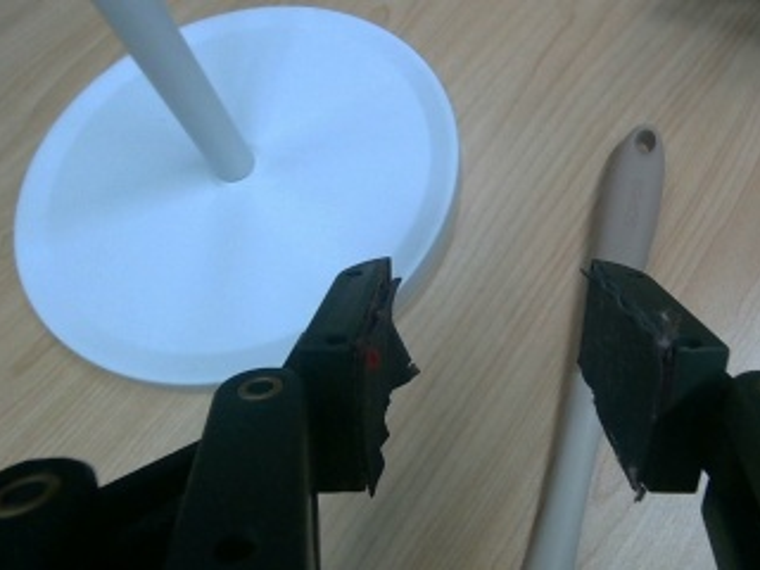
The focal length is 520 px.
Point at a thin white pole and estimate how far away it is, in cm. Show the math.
Pixel: (210, 117)
Opposite edges: (159, 95), (200, 66)
Apparent size = sqrt((200 - 159)**2 + (95 - 66)**2) = 50 px
True size ~ 1.9 cm
Distance = focal length * true size / apparent size = 520 * 1.9 / 50 = 19.8 cm
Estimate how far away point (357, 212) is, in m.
0.229
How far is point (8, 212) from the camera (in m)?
0.257
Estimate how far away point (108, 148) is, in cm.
25.5
